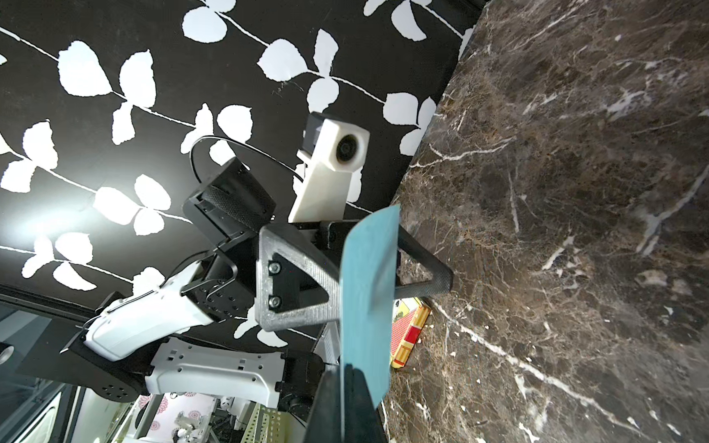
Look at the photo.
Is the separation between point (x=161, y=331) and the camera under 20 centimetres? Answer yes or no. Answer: no
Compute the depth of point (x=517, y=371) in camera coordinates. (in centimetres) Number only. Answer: 27.5
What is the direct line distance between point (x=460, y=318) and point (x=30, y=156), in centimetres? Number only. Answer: 88.7
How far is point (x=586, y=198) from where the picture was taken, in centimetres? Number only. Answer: 27.6
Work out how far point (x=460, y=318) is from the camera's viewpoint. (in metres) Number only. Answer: 0.360
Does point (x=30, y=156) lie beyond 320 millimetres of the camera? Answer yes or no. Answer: yes
